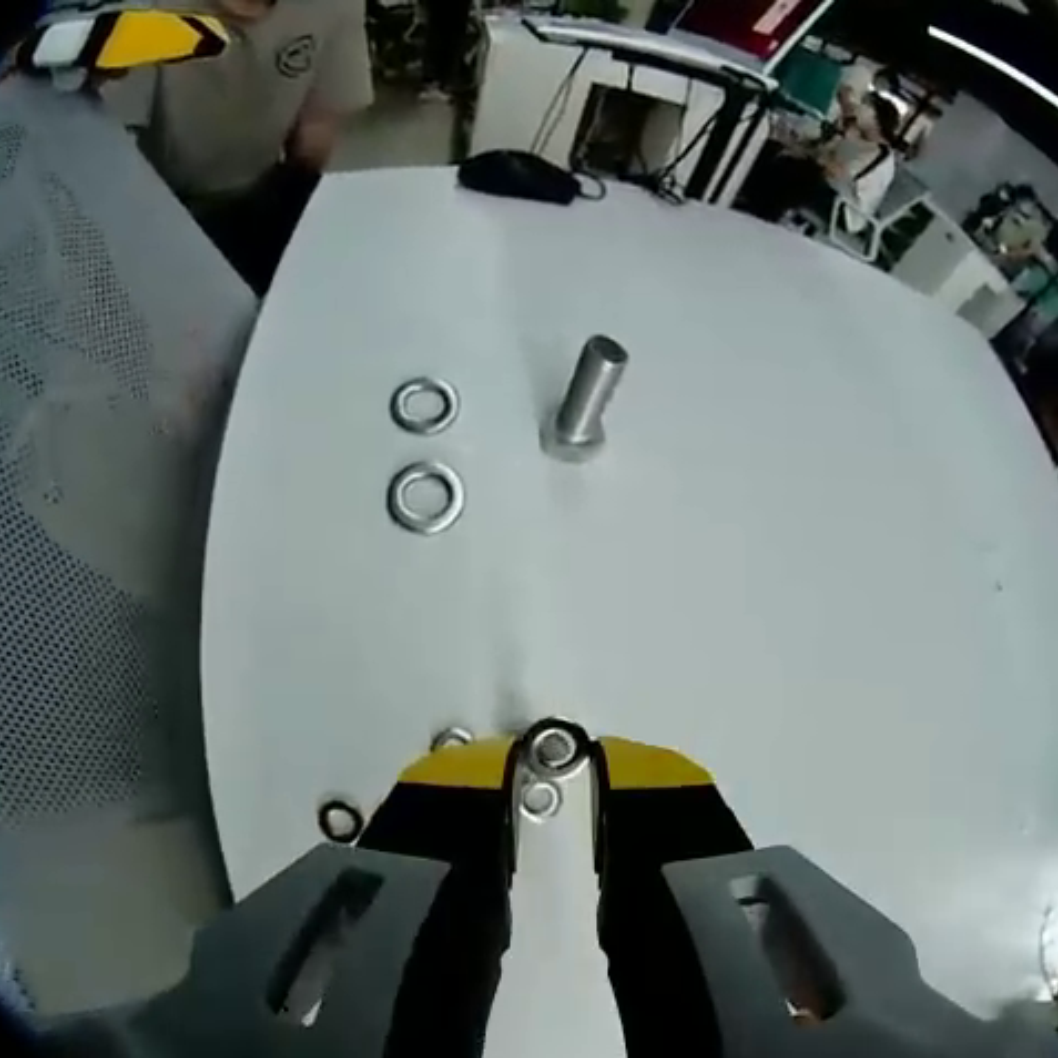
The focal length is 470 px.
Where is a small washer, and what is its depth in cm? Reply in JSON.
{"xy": [422, 387], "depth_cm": 23.8}
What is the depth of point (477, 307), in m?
0.273
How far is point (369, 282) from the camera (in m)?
0.269
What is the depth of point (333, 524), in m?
0.200
